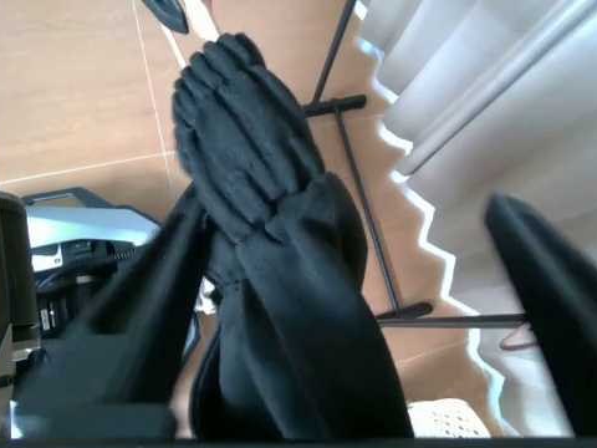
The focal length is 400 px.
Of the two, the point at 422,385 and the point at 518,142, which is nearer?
the point at 518,142

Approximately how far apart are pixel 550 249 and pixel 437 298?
126.5 cm

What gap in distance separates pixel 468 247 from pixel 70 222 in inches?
42.89

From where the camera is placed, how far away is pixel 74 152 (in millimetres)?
1225

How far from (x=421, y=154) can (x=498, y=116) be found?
1.095ft

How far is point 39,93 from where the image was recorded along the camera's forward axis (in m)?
1.248

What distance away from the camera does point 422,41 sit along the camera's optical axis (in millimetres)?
1101

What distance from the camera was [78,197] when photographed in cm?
98.6

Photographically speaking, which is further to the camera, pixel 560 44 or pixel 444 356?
pixel 444 356

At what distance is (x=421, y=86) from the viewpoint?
1.161 m

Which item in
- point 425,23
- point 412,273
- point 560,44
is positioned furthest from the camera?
point 412,273

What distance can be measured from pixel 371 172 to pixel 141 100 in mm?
776

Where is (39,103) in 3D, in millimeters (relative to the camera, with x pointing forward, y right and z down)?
(1242, -779, -362)

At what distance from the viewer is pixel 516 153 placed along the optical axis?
89.6cm

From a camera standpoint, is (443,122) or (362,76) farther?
(362,76)

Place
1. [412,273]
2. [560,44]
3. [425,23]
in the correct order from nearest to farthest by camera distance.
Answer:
[560,44] < [425,23] < [412,273]

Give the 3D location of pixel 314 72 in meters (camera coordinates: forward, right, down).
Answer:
(1.403, 0.056, -0.531)

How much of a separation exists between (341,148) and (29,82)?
986 millimetres

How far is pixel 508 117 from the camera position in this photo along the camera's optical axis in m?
0.887

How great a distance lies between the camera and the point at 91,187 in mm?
1213

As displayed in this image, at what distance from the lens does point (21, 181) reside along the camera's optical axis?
118.8 centimetres

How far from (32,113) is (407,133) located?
116.4 centimetres

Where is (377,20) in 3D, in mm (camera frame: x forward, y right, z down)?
(1318, 264, -679)
